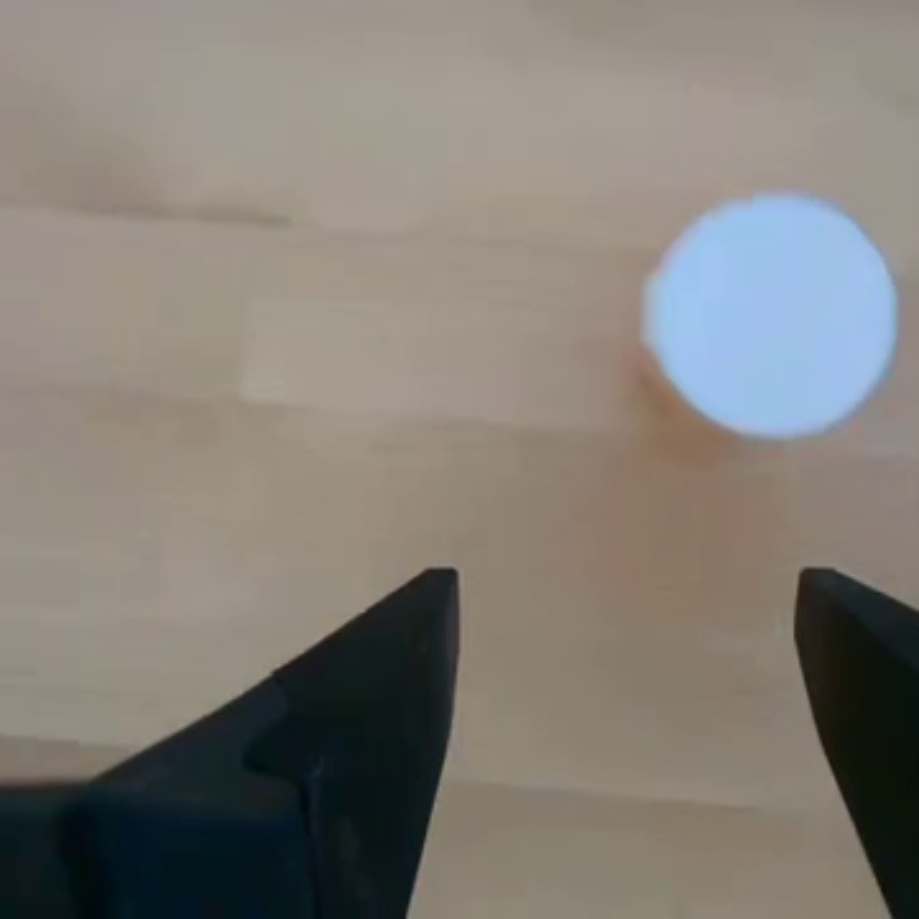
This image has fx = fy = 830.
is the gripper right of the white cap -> no
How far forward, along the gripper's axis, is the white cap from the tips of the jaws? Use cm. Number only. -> 5.5
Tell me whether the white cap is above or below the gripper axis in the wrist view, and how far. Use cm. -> up: 2.9
